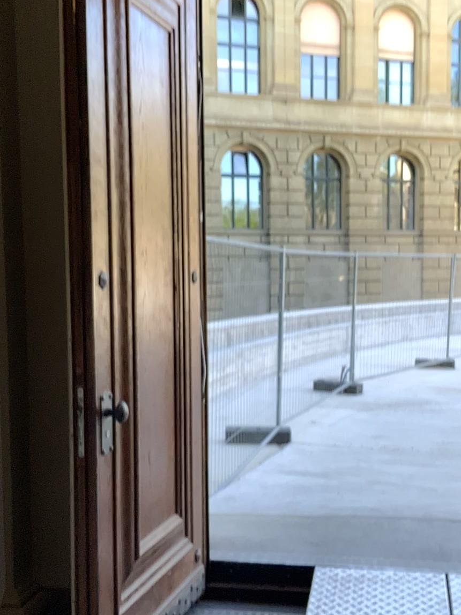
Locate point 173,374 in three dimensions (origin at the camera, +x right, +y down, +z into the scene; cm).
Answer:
(-24, 28, 359)

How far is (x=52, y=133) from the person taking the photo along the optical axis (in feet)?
11.9

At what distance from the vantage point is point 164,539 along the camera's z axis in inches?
138

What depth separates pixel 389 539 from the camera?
4390 millimetres

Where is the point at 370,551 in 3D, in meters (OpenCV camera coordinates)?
(0.69, 1.21, 4.26)

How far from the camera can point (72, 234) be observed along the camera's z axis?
2.92 meters

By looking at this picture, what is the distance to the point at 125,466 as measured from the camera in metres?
3.23

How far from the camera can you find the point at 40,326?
365cm

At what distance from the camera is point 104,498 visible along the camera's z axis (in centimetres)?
299

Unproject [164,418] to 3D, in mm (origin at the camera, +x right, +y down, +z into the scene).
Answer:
(-268, 456, 3557)

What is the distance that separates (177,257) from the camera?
355 cm

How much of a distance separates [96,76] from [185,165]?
731mm

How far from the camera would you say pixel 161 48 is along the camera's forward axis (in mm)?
3470
